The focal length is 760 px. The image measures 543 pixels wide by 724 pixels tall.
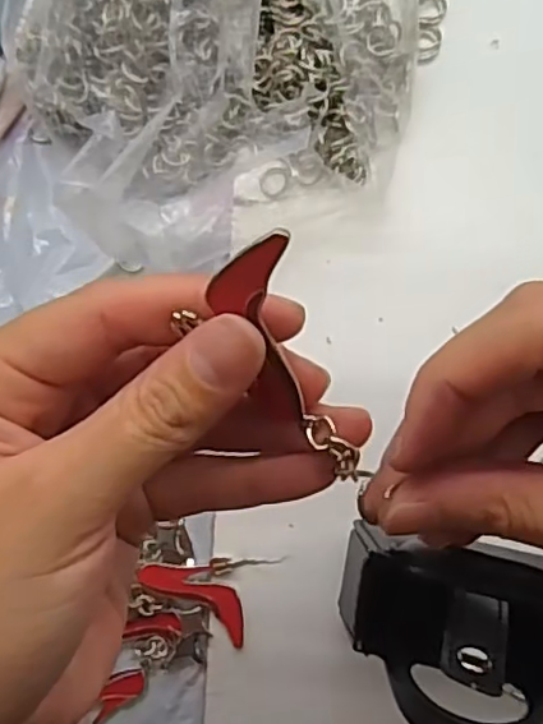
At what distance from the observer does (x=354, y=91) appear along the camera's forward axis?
12.08 inches

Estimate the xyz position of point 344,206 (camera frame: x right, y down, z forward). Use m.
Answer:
(0.028, -0.060, 0.307)

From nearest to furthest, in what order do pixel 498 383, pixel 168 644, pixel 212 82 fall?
pixel 498 383 < pixel 168 644 < pixel 212 82

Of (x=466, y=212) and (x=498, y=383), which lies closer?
(x=498, y=383)

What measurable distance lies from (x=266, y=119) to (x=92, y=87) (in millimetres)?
70

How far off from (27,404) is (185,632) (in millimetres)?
149

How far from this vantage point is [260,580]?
0.926 ft

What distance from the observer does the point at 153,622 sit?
0.923 ft

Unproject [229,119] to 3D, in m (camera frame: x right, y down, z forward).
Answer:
(-0.017, -0.095, 0.311)

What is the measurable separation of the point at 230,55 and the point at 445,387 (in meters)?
0.205

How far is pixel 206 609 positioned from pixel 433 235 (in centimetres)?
17.0

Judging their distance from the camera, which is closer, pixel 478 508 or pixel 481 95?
pixel 478 508

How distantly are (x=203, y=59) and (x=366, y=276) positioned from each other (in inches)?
4.15

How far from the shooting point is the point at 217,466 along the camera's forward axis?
189 mm

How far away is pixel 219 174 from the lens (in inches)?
12.30

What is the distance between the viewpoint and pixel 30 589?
0.145 meters

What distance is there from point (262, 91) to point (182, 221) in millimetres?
58

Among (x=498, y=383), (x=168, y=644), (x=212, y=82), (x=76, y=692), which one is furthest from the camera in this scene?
(x=212, y=82)

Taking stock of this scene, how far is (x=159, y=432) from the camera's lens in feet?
0.516

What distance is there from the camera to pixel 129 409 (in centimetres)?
15.8

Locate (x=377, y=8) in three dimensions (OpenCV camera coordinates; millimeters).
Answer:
(40, -134, 308)

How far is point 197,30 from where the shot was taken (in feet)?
1.003

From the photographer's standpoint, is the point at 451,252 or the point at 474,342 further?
the point at 451,252
